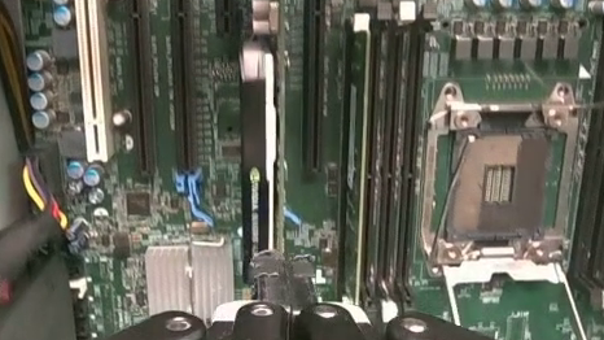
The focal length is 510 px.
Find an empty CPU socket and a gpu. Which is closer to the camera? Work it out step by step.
Empty CPU socket: at (500, 183), depth ≈ 25.8 cm
Gpu: at (257, 120), depth ≈ 17.2 cm
Comparison: 17.2 < 25.8
Closer to the camera: gpu
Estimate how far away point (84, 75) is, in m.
0.230
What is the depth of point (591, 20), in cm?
24.2
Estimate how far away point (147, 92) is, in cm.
24.2
